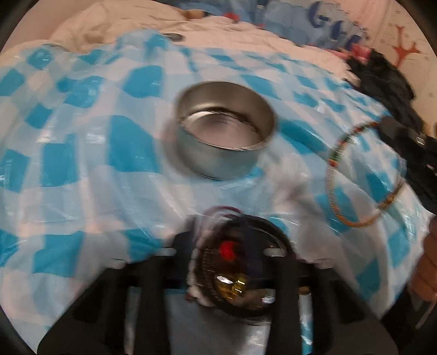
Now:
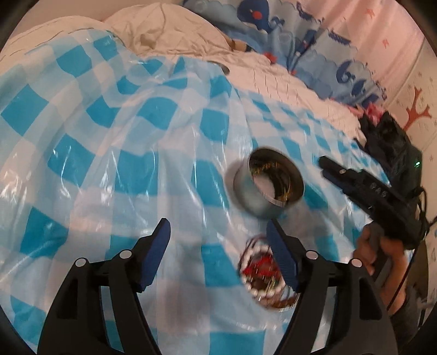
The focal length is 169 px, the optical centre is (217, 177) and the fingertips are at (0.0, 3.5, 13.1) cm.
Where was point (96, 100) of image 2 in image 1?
[34, 108]
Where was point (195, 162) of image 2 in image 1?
[114, 127]
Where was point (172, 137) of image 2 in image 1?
[92, 111]
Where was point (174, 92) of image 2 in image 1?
[102, 68]
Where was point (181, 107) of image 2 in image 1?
[107, 77]
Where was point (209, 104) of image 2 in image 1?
[140, 64]
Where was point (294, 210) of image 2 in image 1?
[272, 157]
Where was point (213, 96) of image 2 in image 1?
[147, 56]
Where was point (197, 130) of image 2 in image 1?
[120, 93]
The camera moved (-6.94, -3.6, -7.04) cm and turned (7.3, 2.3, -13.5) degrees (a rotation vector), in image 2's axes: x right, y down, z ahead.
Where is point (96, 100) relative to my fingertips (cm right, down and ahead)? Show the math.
Same point in image 1: (34, 108)
Lens distortion: too large to triangulate
Depth by eye ≈ 20.1 cm
Right of the camera ≈ -19.7 cm
Down from the camera ≈ -12.5 cm
Offset = (right, down, depth) - fingertips = (-19.7, -12.5, 20.1) - (0.0, 3.5, 13.1) = (-19.7, -16.0, 7.0) cm
Between the fingers? no
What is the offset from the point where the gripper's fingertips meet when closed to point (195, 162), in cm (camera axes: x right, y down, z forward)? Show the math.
Same point in image 1: (114, 127)
Lens distortion: too large to triangulate
Depth by eye ≈ 20.6 cm
Right of the camera = (x - centre x) × depth / focal length = (195 - 217) × 20.6 / 169 = -2.7 cm
Down from the camera = (y - centre y) × depth / focal length = (162 - 177) × 20.6 / 169 = -1.8 cm
Offset = (right, down, depth) - fingertips = (-2.7, -1.8, 20.6) - (0.0, 3.5, 13.1) = (-2.7, -5.3, 7.5) cm
Between the fingers? no
